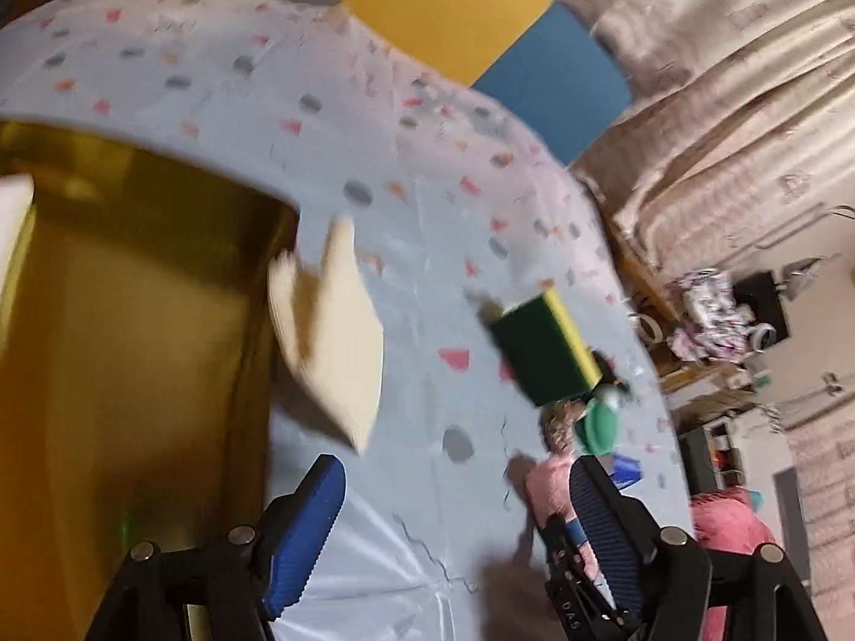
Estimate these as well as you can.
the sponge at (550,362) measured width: 7.6 cm
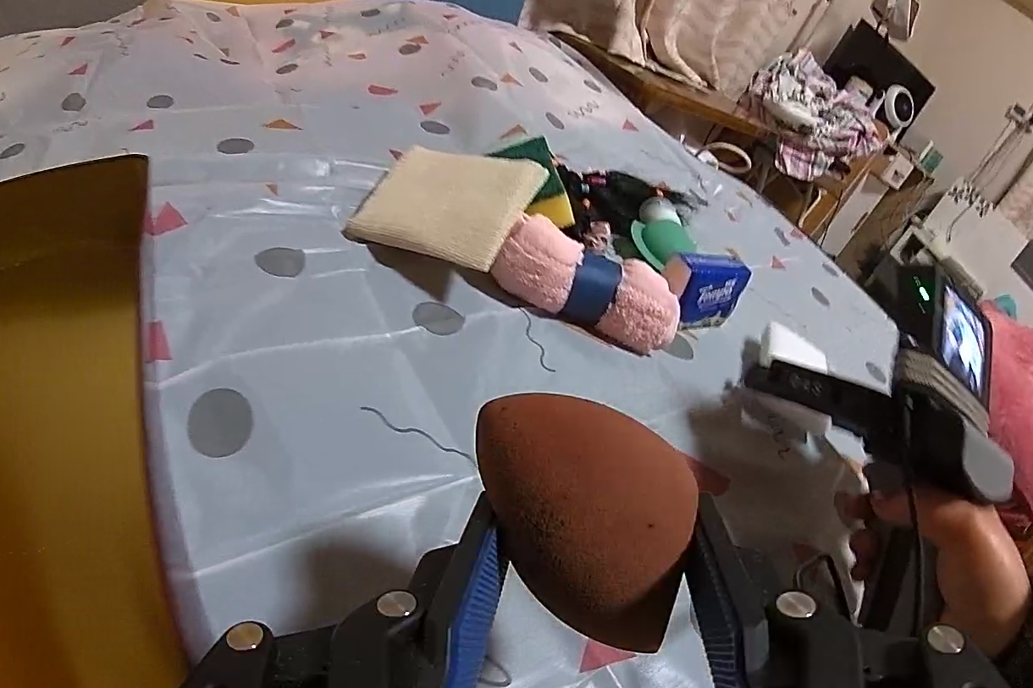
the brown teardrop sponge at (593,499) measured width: 4.2 cm
